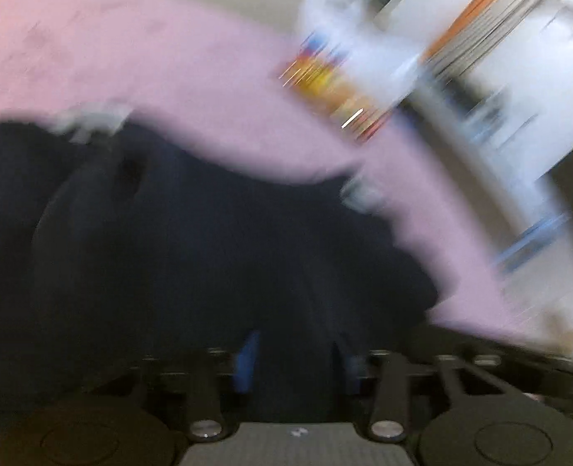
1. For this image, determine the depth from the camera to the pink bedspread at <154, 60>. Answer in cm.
roughly 37.5 centimetres
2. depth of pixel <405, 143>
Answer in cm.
roughly 99.2 centimetres
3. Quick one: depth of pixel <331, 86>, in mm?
roughly 603 millimetres
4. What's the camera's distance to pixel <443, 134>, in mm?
roughly 2047 millimetres
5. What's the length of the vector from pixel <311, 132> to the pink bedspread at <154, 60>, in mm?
roughly 275 millimetres
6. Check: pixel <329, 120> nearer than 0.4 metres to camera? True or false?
false
